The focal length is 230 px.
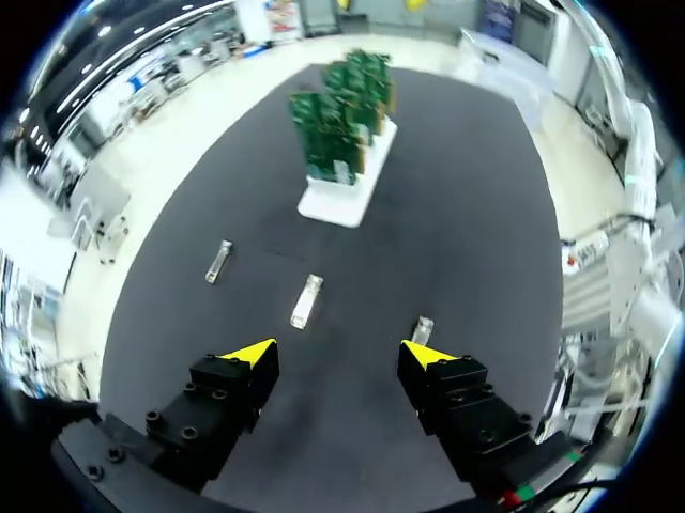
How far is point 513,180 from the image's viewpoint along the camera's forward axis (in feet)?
0.909

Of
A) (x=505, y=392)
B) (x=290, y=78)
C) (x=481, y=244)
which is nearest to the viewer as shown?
(x=505, y=392)

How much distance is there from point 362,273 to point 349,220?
0.066 m

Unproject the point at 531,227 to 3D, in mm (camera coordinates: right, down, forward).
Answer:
(269, -48, 240)

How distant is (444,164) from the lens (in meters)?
0.297

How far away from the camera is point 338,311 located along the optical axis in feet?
0.739

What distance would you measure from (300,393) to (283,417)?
35mm

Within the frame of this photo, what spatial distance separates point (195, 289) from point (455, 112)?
1.881 feet

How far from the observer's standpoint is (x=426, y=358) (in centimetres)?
9.0

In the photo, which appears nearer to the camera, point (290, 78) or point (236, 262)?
point (236, 262)

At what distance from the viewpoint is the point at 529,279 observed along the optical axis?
212 mm

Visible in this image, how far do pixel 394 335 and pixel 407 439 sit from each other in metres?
0.113

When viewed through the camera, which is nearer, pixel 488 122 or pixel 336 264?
pixel 336 264

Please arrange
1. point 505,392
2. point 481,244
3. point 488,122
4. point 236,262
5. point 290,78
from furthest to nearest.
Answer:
point 290,78, point 488,122, point 236,262, point 481,244, point 505,392

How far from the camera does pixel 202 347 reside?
217 millimetres

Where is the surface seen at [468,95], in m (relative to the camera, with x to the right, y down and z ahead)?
(0.325, -0.434, 0.408)

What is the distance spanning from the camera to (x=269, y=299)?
0.237 m

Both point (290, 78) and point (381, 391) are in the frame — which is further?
point (290, 78)

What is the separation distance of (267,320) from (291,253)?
8.1 centimetres

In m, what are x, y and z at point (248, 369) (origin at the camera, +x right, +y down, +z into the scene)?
(-0.038, 0.044, 0.077)

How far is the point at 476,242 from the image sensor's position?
0.789ft

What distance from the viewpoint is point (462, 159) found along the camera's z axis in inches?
11.81

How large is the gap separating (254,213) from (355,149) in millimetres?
170
